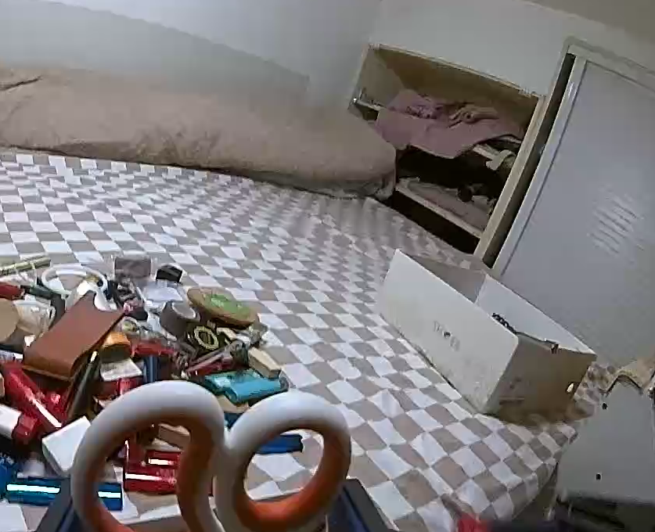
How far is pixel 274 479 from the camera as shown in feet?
1.183

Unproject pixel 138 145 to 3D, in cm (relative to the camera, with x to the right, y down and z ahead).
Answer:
(-46.4, -32.9, 115.3)

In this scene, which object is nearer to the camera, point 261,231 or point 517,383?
point 517,383

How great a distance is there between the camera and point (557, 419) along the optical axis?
2.290ft

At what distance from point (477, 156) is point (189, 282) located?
1.281m

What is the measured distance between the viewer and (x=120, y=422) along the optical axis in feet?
0.254

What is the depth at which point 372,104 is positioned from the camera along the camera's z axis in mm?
1945

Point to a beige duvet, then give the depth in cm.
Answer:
[55, 106], 102.8 cm

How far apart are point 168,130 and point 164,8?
498 mm

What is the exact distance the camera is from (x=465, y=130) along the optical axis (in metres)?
1.641

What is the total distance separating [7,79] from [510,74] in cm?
151.4

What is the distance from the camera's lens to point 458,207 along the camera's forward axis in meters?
1.716

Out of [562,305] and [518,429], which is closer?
[518,429]

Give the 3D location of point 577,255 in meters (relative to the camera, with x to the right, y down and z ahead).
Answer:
(0.787, -0.071, 1.367)

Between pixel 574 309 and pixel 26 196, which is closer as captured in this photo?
pixel 26 196

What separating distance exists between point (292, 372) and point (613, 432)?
45.8 centimetres

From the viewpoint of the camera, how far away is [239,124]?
1.354 meters

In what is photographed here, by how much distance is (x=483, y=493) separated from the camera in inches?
18.13
